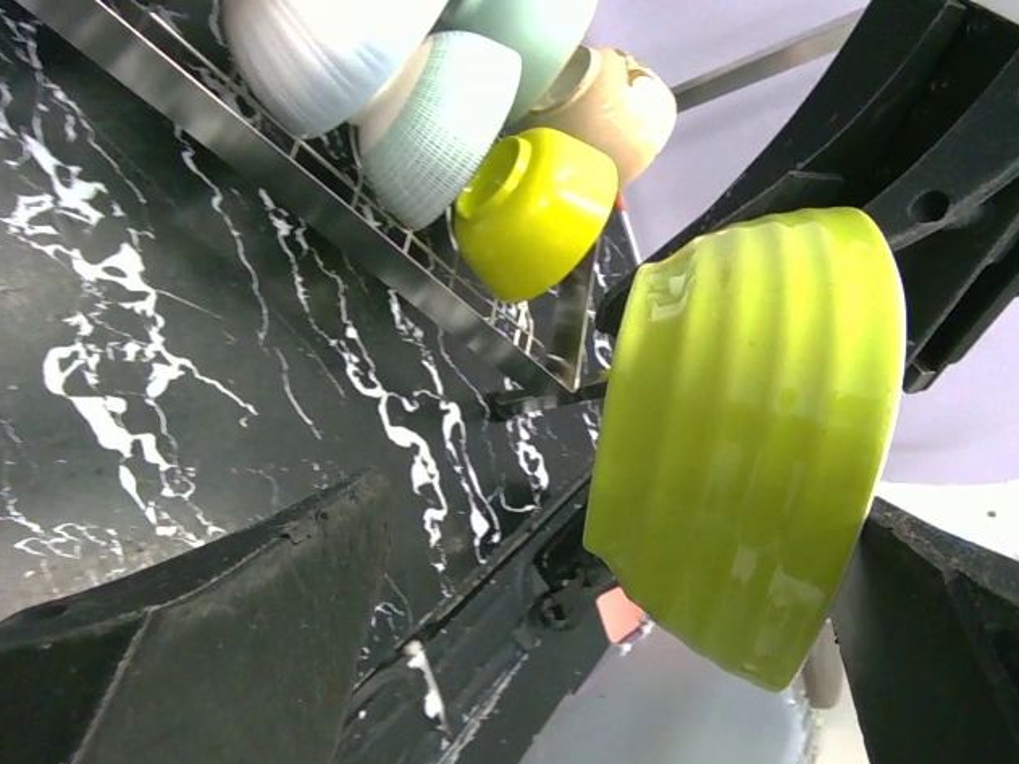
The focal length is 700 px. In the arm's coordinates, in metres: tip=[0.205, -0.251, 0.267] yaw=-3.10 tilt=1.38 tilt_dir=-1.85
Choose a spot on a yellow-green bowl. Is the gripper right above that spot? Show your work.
Yellow-green bowl: pixel (761, 338)
Where the gripper would land: (63, 543)
Offset right in the picture ≈ -0.017 m, after correcting for the viewing angle (in raw pixels, the point is right of the landing spot)
Offset up in the picture ≈ 0.016 m
Picture right, in the arm's axes = (cos(yaw), sin(yaw)) = (cos(-3.10), sin(-3.10)) = (-0.999, -0.042)
Picture up, in the arm's axes = (-sin(yaw), cos(yaw)) = (0.042, -0.999)
Move = offset right × picture right + offset up × picture up = -0.017 × (-0.999, -0.042) + 0.016 × (0.042, -0.999) = (0.018, -0.015) m
Target = tip + move = (0.205, -0.251) + (0.018, -0.015) = (0.223, -0.266) m
Length of the move = √(0.018² + (-0.015)²) = 0.023 m
Lined up (within 0.02 m)? 0.023 ≥ 0.02, so no
